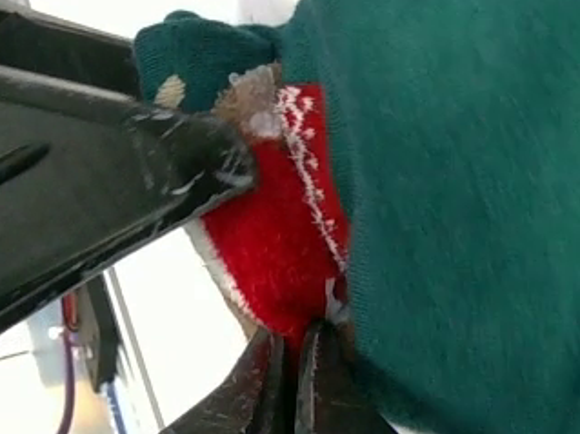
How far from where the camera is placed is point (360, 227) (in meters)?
0.115

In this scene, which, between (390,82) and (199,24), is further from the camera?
(199,24)

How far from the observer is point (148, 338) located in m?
0.334

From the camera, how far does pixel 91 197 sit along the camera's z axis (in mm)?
127

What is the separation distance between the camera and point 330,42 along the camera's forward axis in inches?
4.66

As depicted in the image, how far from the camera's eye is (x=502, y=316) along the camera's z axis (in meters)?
0.096

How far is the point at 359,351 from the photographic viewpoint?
0.392ft

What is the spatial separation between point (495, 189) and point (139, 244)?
0.215 feet

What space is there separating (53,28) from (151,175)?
0.206ft

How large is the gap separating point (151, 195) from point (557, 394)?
0.074 meters

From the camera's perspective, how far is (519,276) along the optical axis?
0.307 feet

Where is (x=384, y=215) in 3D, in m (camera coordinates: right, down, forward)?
(0.015, 0.000, 0.110)

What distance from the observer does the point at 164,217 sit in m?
0.128

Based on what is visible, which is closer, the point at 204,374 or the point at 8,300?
the point at 8,300

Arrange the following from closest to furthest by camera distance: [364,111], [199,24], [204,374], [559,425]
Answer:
1. [559,425]
2. [364,111]
3. [199,24]
4. [204,374]

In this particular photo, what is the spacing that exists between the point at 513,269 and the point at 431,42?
34mm

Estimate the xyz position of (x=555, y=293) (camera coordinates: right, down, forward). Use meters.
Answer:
(0.034, 0.010, 0.089)

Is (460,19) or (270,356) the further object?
(270,356)

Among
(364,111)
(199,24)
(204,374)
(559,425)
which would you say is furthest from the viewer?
(204,374)

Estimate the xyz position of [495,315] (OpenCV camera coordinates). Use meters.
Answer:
(0.028, 0.014, 0.097)

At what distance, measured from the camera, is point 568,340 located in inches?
3.46
